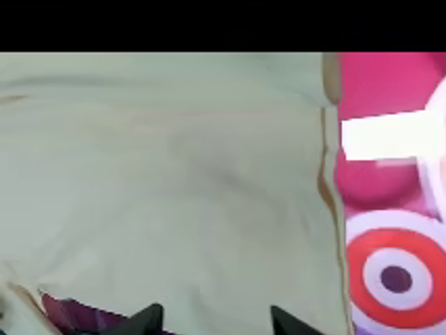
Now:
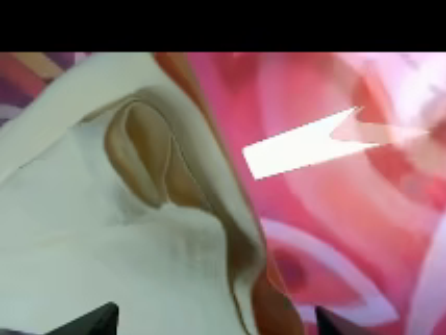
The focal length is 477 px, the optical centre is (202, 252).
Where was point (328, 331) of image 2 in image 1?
on the gripper
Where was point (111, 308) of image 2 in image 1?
on the gripper
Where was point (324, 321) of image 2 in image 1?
on the gripper
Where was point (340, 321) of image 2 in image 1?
on the gripper
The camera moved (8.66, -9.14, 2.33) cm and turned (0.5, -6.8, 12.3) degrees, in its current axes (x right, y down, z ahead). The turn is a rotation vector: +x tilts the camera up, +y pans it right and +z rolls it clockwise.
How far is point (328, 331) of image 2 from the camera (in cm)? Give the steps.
Same point in image 1: it moves with the camera, so can't triangulate
Depth by eye ≈ 15.2 cm
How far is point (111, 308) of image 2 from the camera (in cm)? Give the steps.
Same point in image 1: it moves with the camera, so can't triangulate
Depth by eye ≈ 15.9 cm
